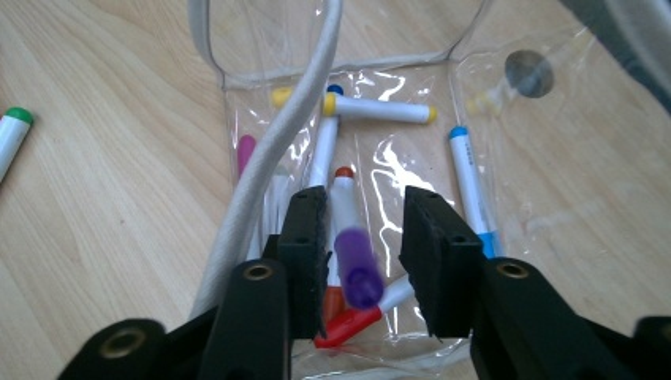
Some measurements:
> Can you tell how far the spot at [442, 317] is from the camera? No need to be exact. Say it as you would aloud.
Three inches.
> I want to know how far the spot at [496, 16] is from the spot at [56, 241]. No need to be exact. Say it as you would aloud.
Sixteen inches.
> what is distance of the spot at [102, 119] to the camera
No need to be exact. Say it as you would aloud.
Ten inches.
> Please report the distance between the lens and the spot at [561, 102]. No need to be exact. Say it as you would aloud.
Twelve inches.
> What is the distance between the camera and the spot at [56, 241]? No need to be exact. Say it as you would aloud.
Ten inches.
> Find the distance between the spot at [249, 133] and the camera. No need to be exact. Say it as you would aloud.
Eleven inches.
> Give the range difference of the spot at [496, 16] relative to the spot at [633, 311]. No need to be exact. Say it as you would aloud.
Two inches.
